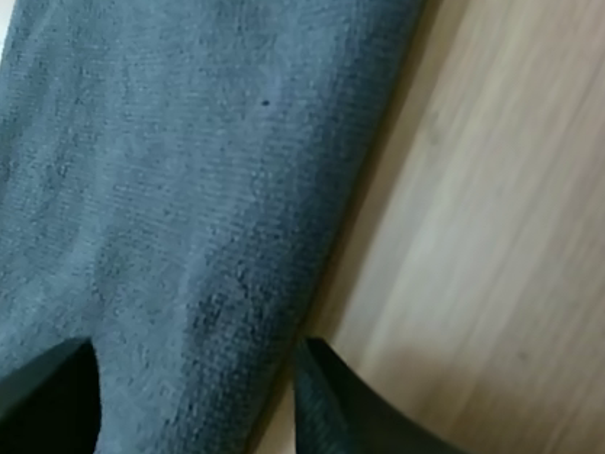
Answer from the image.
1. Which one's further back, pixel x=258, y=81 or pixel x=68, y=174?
Pixel x=68, y=174
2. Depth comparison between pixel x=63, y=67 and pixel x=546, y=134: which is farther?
Pixel x=63, y=67
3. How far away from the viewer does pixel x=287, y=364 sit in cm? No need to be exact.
14 cm
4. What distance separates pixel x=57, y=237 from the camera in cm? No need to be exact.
20 cm
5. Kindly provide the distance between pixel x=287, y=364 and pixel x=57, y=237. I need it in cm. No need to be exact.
11 cm
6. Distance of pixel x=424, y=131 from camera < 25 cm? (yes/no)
Yes
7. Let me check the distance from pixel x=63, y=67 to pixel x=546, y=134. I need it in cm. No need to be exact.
18 cm
